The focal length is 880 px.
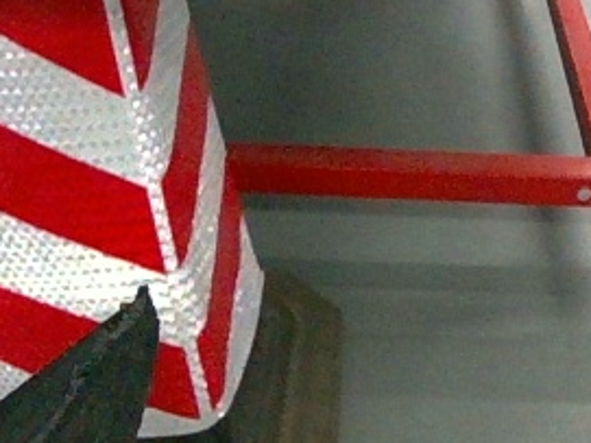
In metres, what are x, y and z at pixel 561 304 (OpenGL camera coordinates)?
(0.285, -0.089, -0.922)

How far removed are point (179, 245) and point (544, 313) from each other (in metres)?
0.463

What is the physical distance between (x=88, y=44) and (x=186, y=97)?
107mm

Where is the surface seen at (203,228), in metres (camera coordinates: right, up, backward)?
(-0.066, -0.004, -0.660)

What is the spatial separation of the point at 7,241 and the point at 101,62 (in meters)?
0.147

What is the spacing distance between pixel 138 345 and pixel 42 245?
510 mm

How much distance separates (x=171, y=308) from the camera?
2.029ft

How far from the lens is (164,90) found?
0.584 metres

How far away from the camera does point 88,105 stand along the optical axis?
553mm

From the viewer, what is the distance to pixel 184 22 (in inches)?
24.76

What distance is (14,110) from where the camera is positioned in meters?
0.559

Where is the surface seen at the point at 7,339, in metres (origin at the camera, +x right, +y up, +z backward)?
(-0.198, -0.080, -0.649)

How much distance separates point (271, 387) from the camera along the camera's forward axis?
2.614 feet

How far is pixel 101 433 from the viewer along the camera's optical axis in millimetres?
95

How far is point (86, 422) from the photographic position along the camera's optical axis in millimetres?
90

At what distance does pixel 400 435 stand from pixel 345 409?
5.8cm

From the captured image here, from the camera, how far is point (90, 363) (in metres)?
0.094
